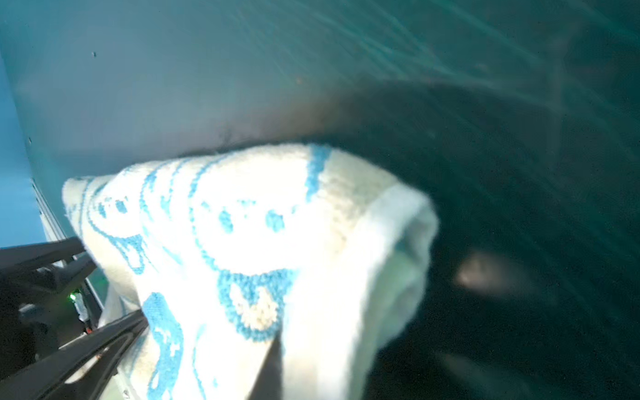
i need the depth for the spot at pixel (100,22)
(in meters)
About 0.137 m
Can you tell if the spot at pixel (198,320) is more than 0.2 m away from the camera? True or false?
False
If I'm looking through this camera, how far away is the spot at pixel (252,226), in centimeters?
About 8.8 cm
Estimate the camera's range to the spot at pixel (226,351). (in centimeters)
About 10.9 cm
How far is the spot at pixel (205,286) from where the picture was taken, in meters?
About 0.112 m
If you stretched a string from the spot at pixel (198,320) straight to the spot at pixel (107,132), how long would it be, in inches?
About 5.1 in
